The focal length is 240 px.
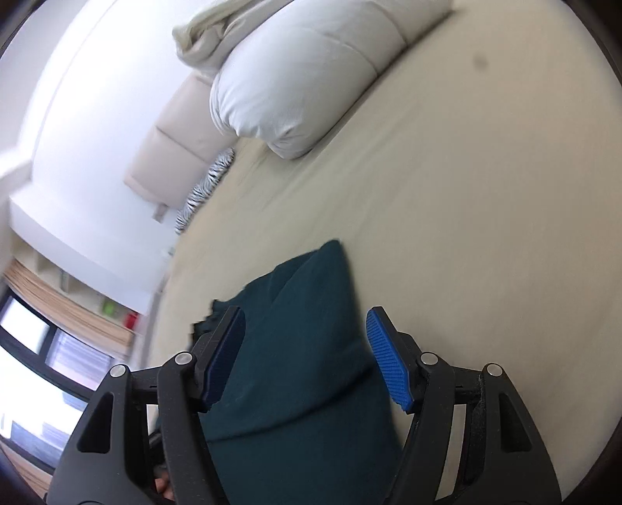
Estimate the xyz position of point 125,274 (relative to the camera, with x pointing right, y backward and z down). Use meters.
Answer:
(-1.717, -1.812, 0.157)

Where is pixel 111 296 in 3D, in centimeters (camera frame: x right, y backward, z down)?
(-196.1, -181.7, 38.3)

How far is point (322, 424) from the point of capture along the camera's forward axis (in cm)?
17.5

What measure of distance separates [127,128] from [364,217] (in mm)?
2175

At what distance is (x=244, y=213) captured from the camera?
62.2 centimetres

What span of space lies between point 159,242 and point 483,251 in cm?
247.7

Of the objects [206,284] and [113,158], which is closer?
[206,284]

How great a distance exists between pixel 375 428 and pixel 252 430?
0.504 feet

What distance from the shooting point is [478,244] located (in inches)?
5.98

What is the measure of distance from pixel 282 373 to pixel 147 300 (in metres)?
2.345

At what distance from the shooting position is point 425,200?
0.691 feet

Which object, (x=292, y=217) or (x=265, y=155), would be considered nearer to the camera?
(x=292, y=217)

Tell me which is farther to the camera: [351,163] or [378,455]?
[351,163]

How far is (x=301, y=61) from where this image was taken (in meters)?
0.346

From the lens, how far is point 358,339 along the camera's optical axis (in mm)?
193

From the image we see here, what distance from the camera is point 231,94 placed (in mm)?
413

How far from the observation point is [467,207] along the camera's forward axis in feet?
0.560
